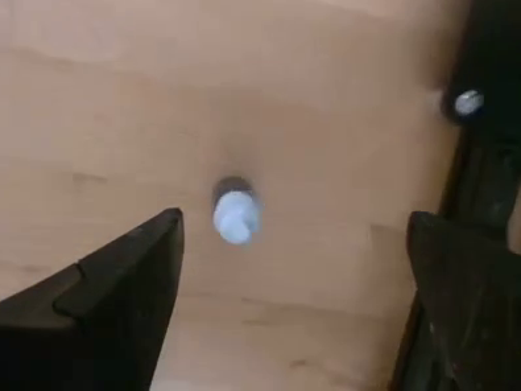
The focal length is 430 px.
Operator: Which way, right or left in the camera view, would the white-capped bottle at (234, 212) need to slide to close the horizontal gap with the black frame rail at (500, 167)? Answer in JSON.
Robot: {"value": "right"}
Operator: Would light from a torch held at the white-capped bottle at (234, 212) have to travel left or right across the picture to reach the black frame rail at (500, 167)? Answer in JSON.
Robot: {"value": "right"}
